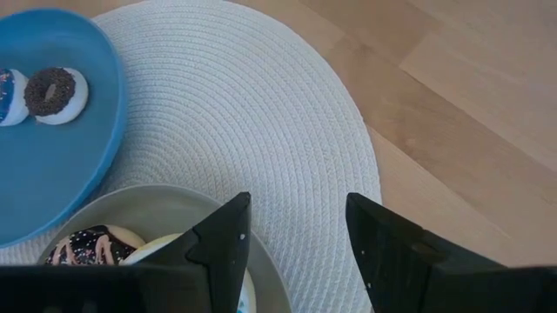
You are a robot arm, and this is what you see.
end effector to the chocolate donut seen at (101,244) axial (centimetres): 4.9
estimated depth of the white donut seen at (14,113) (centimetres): 23.3
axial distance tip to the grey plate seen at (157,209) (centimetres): 8.0
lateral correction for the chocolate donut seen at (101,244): left
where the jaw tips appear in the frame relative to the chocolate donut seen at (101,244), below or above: above
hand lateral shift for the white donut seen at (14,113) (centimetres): left: 23.3
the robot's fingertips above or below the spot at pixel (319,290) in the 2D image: above
